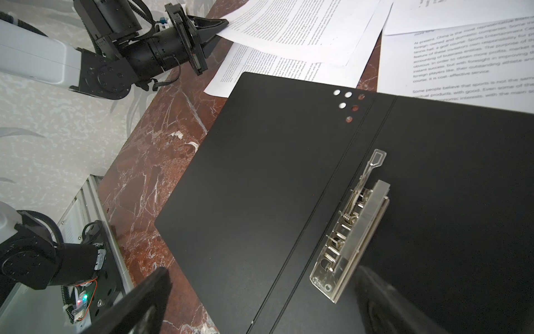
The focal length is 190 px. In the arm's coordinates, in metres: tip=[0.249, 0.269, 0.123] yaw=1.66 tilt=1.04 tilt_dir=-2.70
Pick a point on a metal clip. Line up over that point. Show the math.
Metal clip: pixel (360, 216)
Where the gripper would land: (315, 273)
Error right in the picture ≈ 0.050 m
Error up in the picture ≈ 0.040 m
Picture right, in the arm's axes = (cos(yaw), sin(yaw)) = (cos(1.66), sin(1.66)) = (-0.089, 0.996)
Picture up, in the arm's axes = (-sin(yaw), cos(yaw)) = (-0.996, -0.089)
Move = error right * picture right + error up * picture up = 0.050 * (-0.089, 0.996) + 0.040 * (-0.996, -0.089) = (-0.044, 0.046) m
New position = tip + move = (0.249, 0.269) + (-0.044, 0.046) = (0.205, 0.315) m
Length of the move = sqrt((-0.044)^2 + 0.046^2) = 0.064 m
Lined up to begin with (within 0.02 m)? 0.064 >= 0.02, so no
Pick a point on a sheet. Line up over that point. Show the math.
Sheet: pixel (471, 64)
Where the gripper would land: (315, 273)
Error right in the picture ≈ 0.172 m
Error up in the picture ≈ 0.165 m
Picture right, in the arm's axes = (cos(yaw), sin(yaw)) = (cos(1.66), sin(1.66)) = (-0.089, 0.996)
Picture up, in the arm's axes = (-sin(yaw), cos(yaw)) = (-0.996, -0.089)
Move = error right * picture right + error up * picture up = 0.172 * (-0.089, 0.996) + 0.165 * (-0.996, -0.089) = (-0.180, 0.157) m
New position = tip + move = (0.249, 0.269) + (-0.180, 0.157) = (0.069, 0.426) m
Length of the move = sqrt((-0.180)^2 + 0.157^2) = 0.239 m
Lined up to begin with (within 0.02 m)? 0.239 >= 0.02, so no
